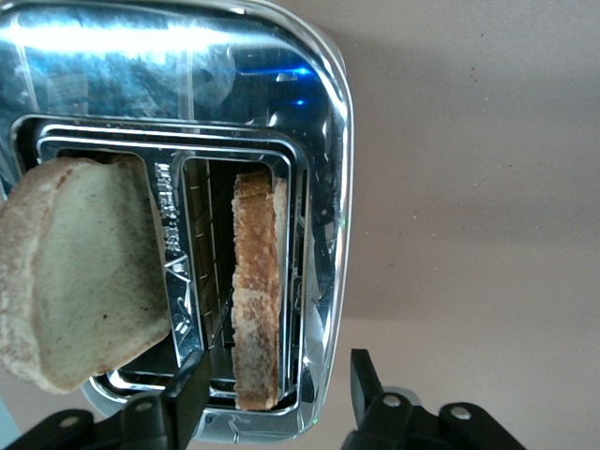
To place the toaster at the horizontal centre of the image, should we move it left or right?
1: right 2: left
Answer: 1
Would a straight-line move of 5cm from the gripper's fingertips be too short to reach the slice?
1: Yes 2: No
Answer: 1
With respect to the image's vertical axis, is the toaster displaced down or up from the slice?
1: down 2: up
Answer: 2
